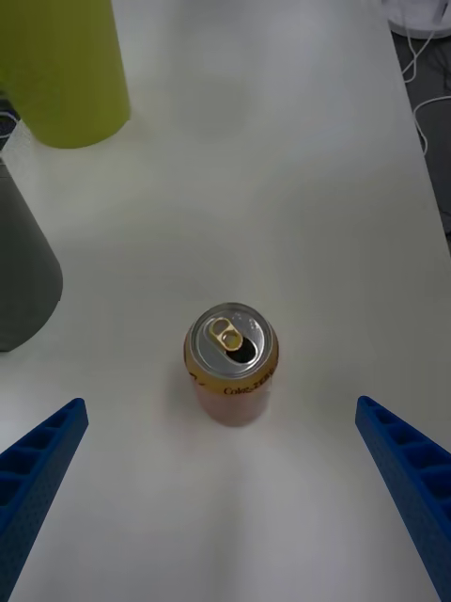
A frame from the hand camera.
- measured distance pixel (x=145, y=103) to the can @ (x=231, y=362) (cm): 52.4
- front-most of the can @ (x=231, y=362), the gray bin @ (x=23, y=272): can
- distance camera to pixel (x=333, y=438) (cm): 32.7
